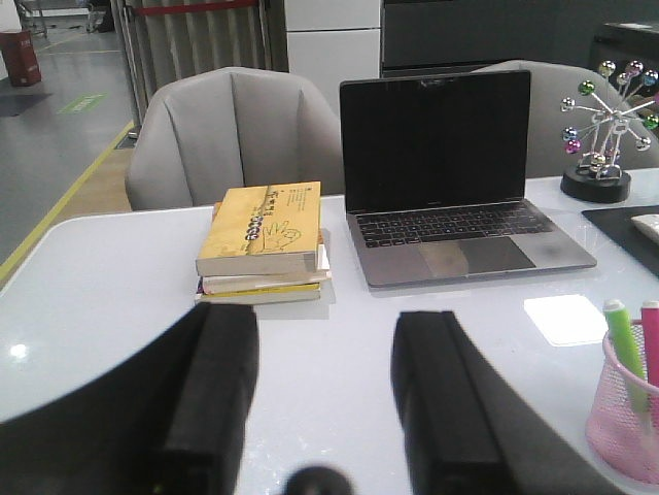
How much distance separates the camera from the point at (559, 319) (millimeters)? Roughly 577 mm from the viewpoint.
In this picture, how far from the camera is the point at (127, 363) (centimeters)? I'd estimate 8.6 cm.
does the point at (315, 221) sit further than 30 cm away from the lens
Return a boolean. True
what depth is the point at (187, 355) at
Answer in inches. It's about 3.6 in away.
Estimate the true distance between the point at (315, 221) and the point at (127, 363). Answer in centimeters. Approximately 57.7 cm.
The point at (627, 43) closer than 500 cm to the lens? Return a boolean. True
